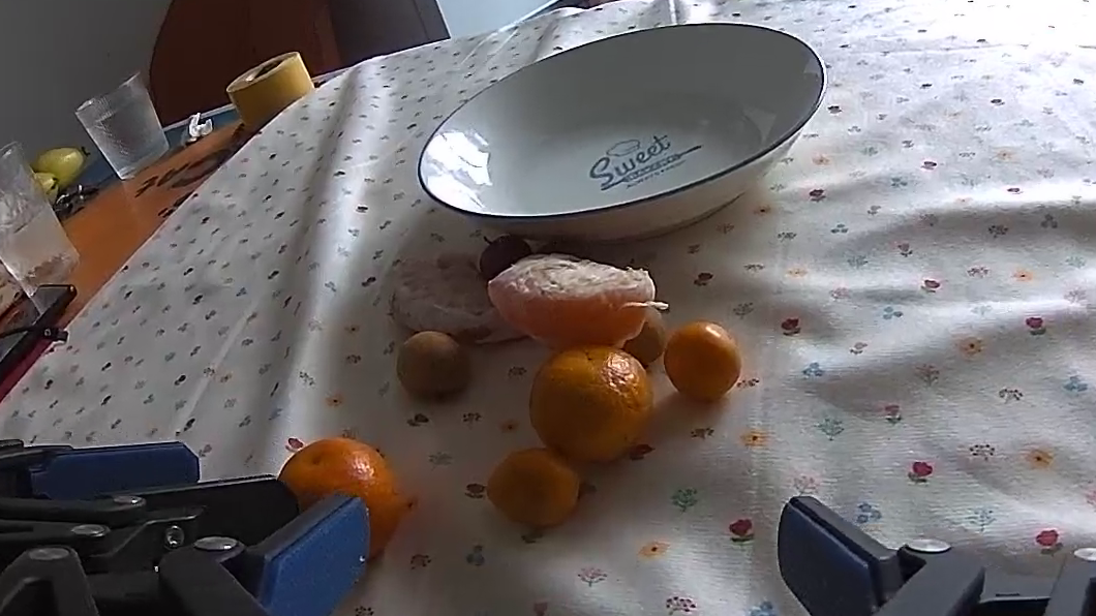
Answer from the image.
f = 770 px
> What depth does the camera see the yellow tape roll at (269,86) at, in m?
0.662 m
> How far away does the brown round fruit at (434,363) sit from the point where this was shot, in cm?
28.7 cm
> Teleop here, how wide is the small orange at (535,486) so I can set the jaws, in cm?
2.6 cm
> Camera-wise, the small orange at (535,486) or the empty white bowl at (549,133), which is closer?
the small orange
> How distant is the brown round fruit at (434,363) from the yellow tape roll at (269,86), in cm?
50.0 cm
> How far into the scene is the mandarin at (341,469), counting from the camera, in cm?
23.2 cm
